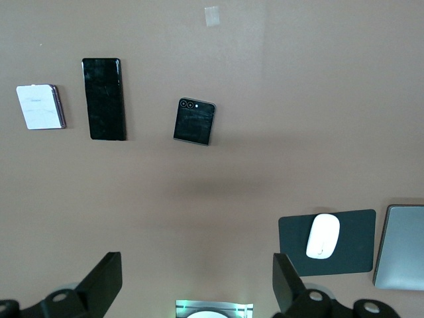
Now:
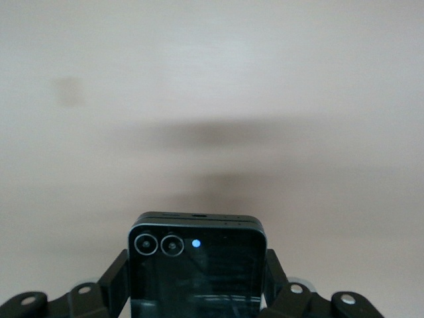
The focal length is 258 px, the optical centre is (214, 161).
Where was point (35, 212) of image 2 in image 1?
[178, 94]
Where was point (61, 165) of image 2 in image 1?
[200, 62]
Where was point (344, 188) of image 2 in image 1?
[380, 86]
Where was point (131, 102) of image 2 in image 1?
[251, 21]
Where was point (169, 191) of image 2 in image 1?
[266, 83]
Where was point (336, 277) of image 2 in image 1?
[368, 151]
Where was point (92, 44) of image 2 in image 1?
out of view
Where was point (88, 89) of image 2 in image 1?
[225, 11]
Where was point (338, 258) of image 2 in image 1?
[371, 136]
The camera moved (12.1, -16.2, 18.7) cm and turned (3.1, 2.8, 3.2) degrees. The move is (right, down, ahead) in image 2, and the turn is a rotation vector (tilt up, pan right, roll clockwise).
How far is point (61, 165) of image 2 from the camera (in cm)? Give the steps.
Same point in image 1: (200, 62)
Lens distortion: small
Without the rotation = (200, 62) rotated by (-3.1, -2.8, -3.2) degrees = (183, 79)
Shift in x = 183 - 61 = 122 px
Pixels from centre = 183 - 214 = -31 px
Depth = (focal length × move right - pixels from centre × move ahead) / shift = (258 × 12.1 - (-31) × 18.7) / 122 = (3121.8 - (-579.7)) / 122 = 3701.5 / 122 = 30.3 cm
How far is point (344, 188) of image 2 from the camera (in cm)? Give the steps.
Same point in image 1: (380, 86)
Lens distortion: small
Without the rotation = (380, 86) rotated by (-3.1, -2.8, -3.2) degrees = (357, 94)
Shift in y = 94 - 188 = -94 px
Pixels from centre = 94 - 161 = -67 px
Depth = (focal length × move down - pixels from centre × move ahead) / shift = (258 × (-16.2) - (-67) × 18.7) / (-94) = (-4179.6 - (-1252.9)) / (-94) = -2926.7 / (-94) = 31.1 cm
